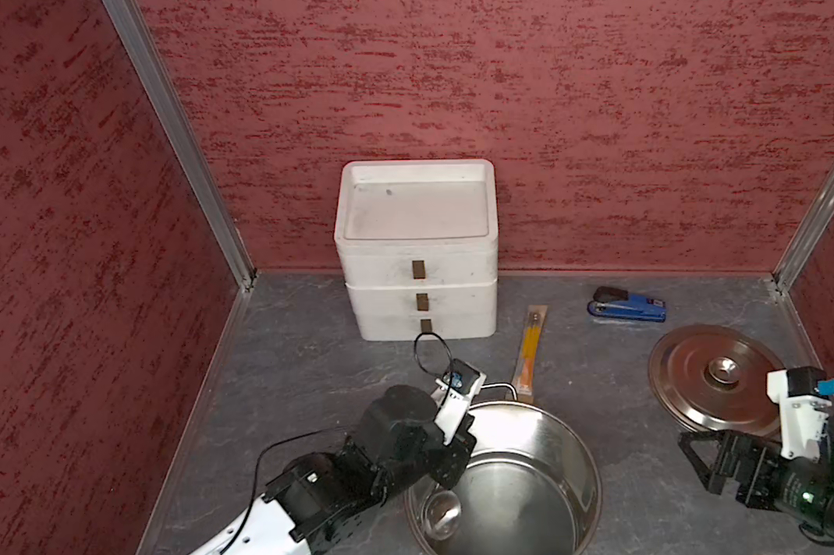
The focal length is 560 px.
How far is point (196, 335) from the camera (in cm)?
108.5
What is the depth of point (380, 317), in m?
1.065
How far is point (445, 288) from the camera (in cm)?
99.9
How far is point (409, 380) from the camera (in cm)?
106.0
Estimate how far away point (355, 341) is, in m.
1.113
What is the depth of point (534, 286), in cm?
121.6
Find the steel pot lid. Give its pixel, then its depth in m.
(715, 376), 1.039 m
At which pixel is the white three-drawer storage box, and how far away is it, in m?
(417, 242), 0.931 m
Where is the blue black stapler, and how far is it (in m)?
(615, 303), 1.163 m
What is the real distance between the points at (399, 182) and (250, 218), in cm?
35.3
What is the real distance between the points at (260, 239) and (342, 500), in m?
0.853
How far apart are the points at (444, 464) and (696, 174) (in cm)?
75.9
